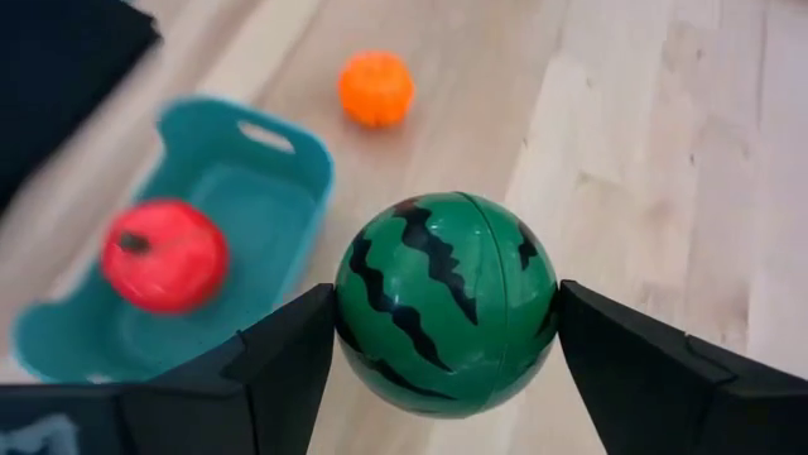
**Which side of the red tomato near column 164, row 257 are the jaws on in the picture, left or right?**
right

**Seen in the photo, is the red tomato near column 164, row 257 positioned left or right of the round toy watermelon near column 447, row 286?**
left

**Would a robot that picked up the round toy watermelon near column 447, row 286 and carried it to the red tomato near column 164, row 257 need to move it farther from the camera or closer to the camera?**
farther

